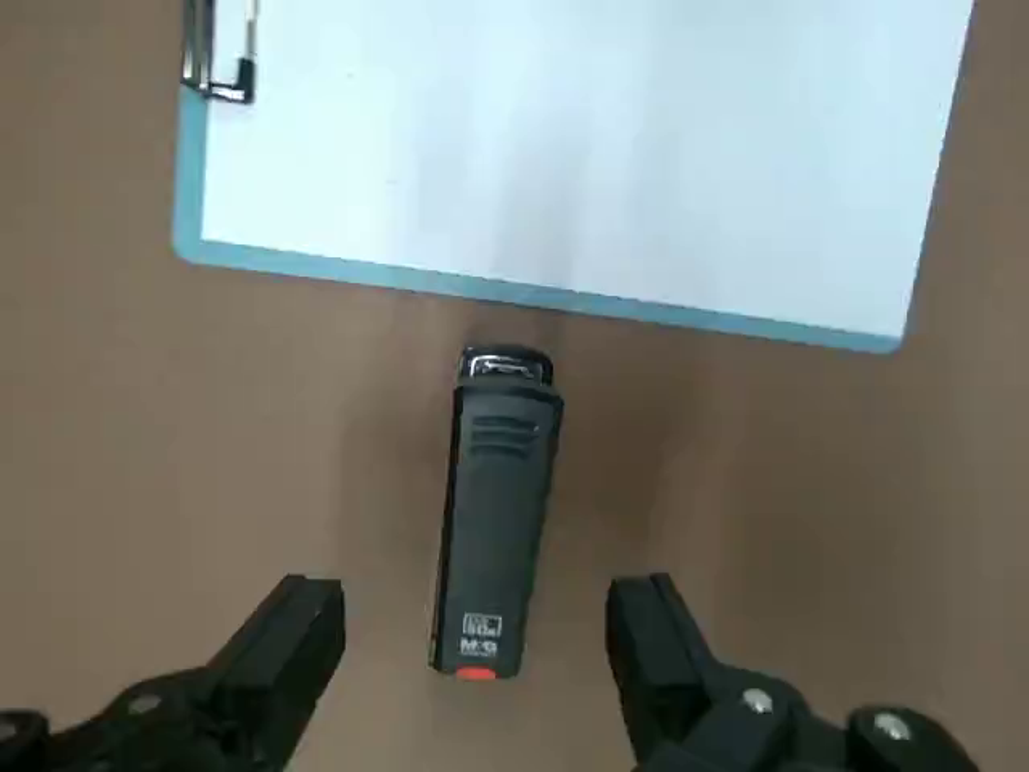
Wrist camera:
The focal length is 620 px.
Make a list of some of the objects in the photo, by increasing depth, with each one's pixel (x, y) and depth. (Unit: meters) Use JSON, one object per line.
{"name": "blue clipboard", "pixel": [190, 243], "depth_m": 0.250}
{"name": "white paper sheet", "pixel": [775, 160], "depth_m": 0.255}

